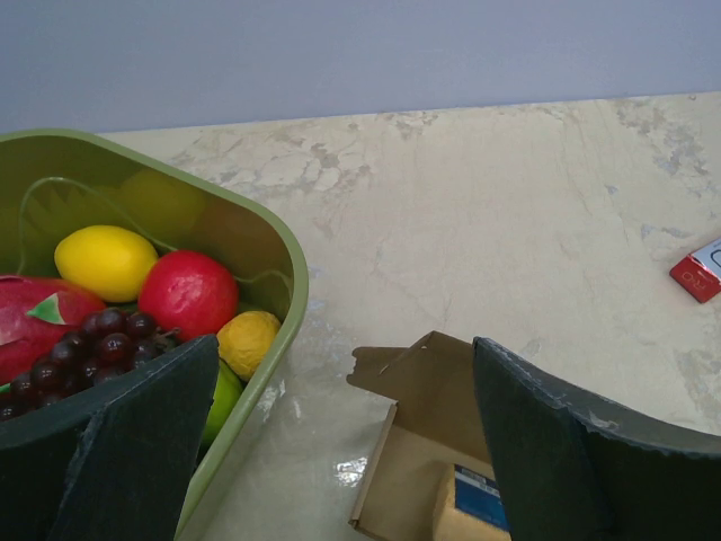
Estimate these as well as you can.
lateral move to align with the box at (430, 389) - 2.2 inches right
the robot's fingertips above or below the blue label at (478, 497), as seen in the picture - above
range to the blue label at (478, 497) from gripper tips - 9.4 inches
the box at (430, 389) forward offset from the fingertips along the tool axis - 2.7 inches
